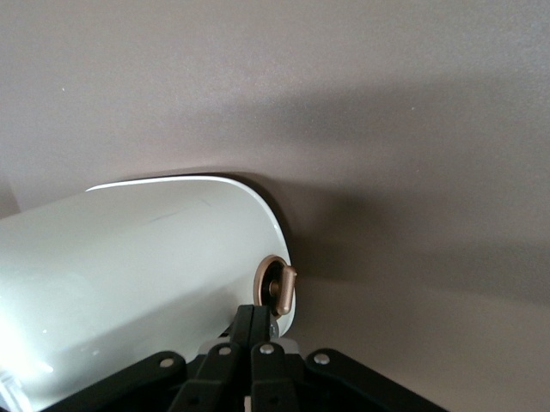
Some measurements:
What's the z-distance of the toaster button near (x=284, y=288) from the camera (millimeters)? A rough figure will do. 198 mm
Kindly provide the distance between the spot at pixel (x=92, y=146) and the toaster button near (x=284, y=288). Give it in millimeters. A rough figure will do. 236 mm
Could you estimate how far the spot at pixel (x=492, y=153) is from the camera (millimeters)? A rough figure will do. 164 mm
